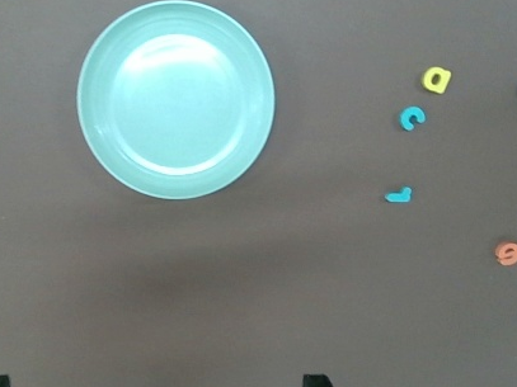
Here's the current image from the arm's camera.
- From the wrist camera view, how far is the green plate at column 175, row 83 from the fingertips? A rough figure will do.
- 39 cm
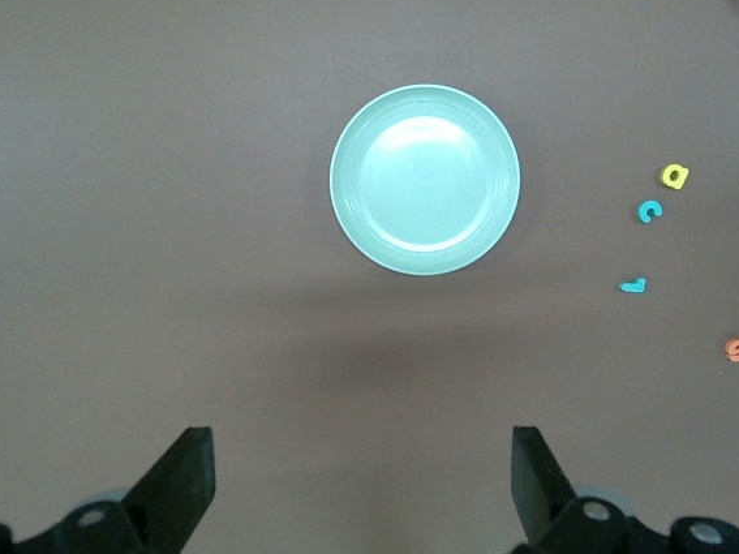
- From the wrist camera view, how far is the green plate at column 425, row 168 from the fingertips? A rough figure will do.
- 41 cm
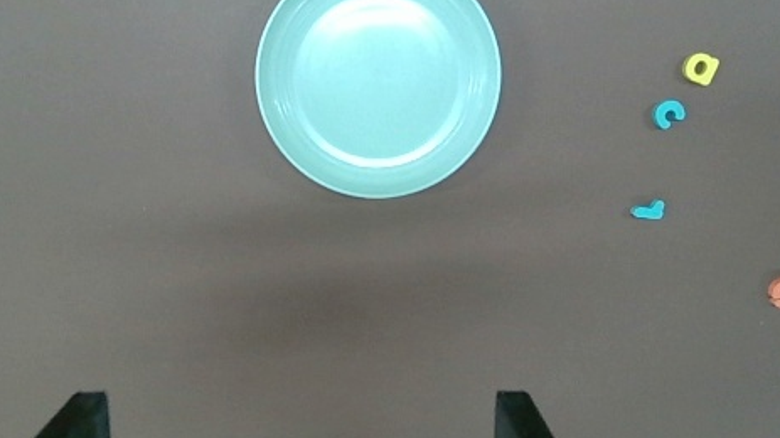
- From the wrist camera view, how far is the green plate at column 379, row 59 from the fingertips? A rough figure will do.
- 41 cm
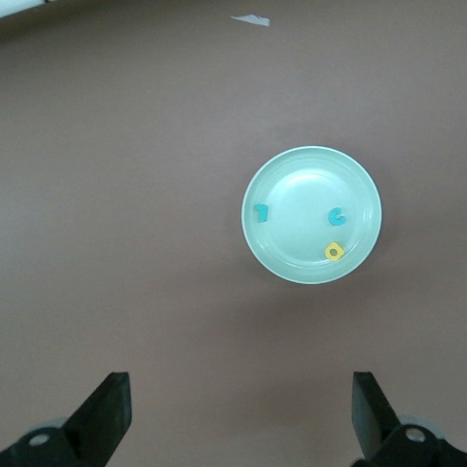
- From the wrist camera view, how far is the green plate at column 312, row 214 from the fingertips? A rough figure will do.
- 41 cm
